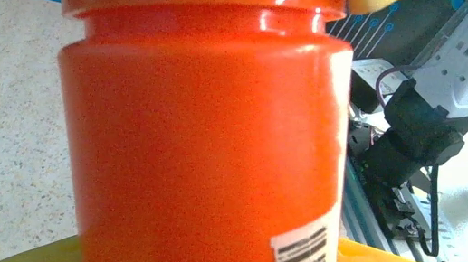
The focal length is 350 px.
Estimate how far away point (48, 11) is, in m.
0.520
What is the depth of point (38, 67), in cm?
43.1
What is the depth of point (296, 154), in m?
0.051
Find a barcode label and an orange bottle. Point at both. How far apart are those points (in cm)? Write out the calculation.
Barcode label: at (305, 250), depth: about 5.5 cm
Orange bottle: at (206, 76), depth: about 4.7 cm
Difference across the image: about 3.0 cm
Depth difference = 5.5 - 4.7 = 0.8 cm
Total distance = sqrt(difference across the image^2 + depth difference^2) = sqrt(3.0^2 + 0.8^2) = 3.1 cm
